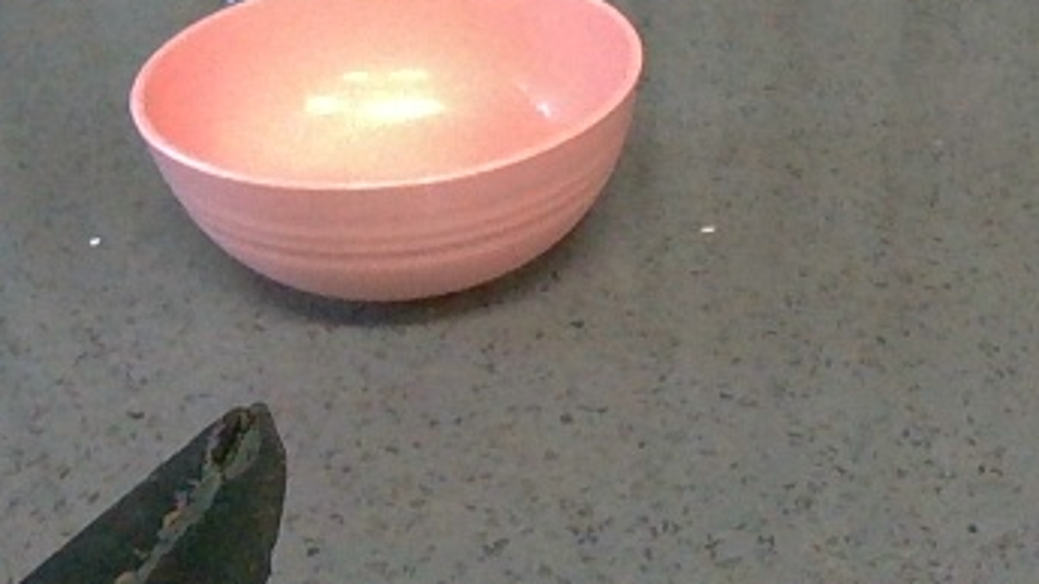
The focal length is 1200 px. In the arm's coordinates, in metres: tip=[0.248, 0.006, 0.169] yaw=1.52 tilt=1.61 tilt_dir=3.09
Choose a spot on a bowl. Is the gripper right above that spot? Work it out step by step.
Bowl: at (396, 130)
Spot straight below the gripper: below the image
Gap right in the image ≈ -0.091 m
Gap up in the image ≈ 0.270 m
Image right, in the arm's axes = (cos(yaw), sin(yaw)) = (cos(1.52), sin(1.52)) = (0.051, 0.999)
Image up, in the arm's axes = (-sin(yaw), cos(yaw)) = (-0.999, 0.051)
Move = gap right × image right + gap up × image up = -0.091 × (0.051, 0.999) + 0.270 × (-0.999, 0.051) = (-0.274, -0.077) m
Target = tip + move = (0.248, 0.006) + (-0.274, -0.077) = (-0.026, -0.071) m
Distance to move = √((-0.274)² + (-0.077)²) = 0.285 m
Lined up (within 0.02 m)? 0.285 ≥ 0.02, so no
